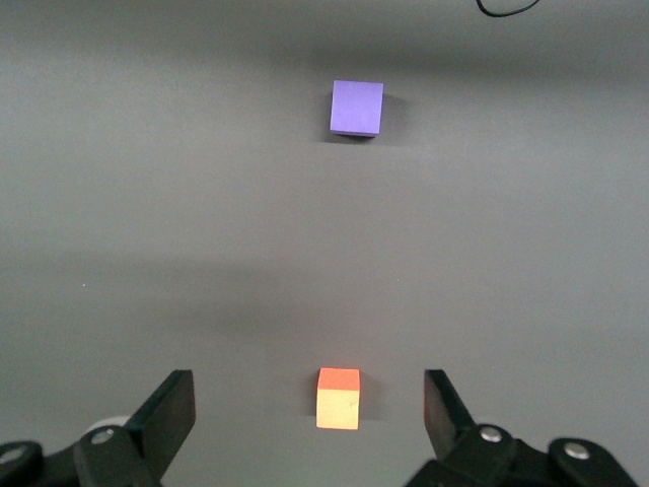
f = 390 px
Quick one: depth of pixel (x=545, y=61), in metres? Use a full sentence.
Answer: By my estimate, pixel (x=545, y=61) is 0.518 m from the camera.
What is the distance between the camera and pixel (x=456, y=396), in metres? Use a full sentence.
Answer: The distance from the camera to pixel (x=456, y=396) comes out to 0.125 m.
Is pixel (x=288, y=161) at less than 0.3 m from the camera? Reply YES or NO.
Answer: NO
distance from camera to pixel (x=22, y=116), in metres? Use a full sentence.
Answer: From the lens, pixel (x=22, y=116) is about 0.572 m away.
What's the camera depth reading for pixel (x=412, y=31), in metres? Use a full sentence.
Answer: The distance from the camera to pixel (x=412, y=31) comes out to 0.521 m.
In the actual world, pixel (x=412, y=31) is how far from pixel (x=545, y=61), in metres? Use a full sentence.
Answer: The distance from pixel (x=412, y=31) to pixel (x=545, y=61) is 0.181 m.
